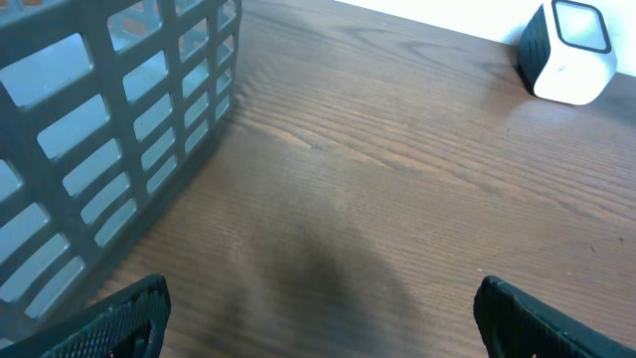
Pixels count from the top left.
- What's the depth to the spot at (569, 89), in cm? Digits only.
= 40.9
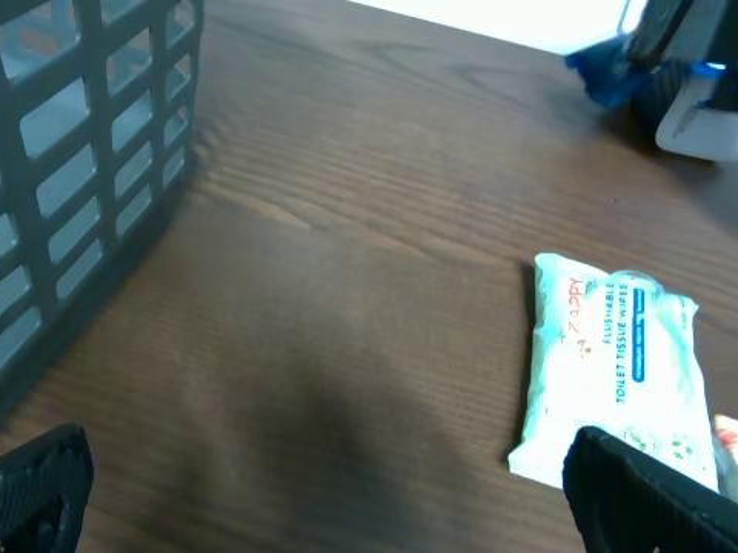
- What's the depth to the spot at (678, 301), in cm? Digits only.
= 24.9
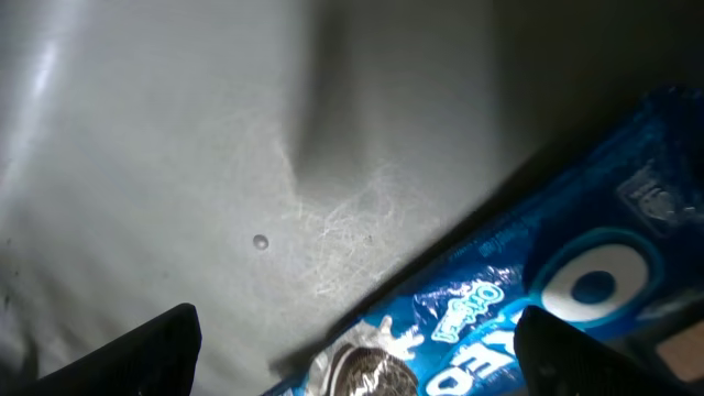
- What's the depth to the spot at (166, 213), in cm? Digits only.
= 15.0
